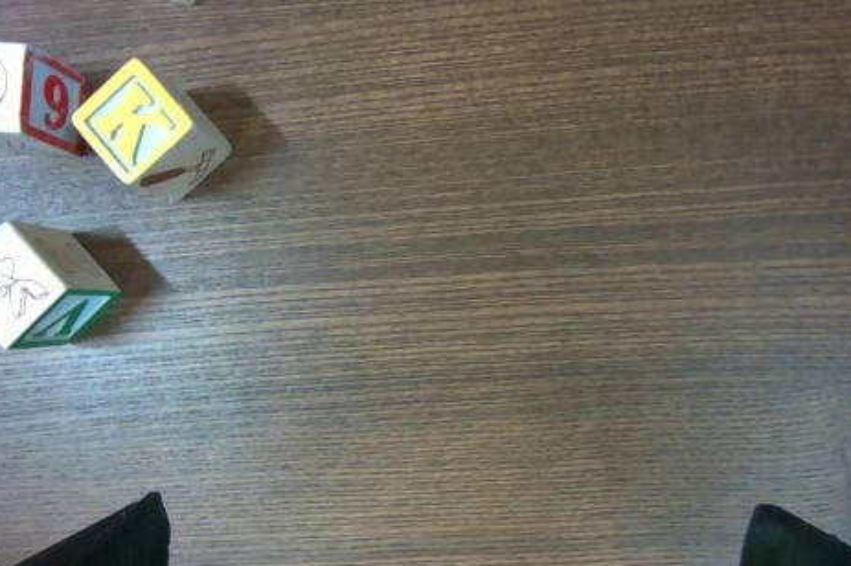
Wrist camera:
range to the cream cube located at (6, 92) from gripper tips (centimetres) = 20.3
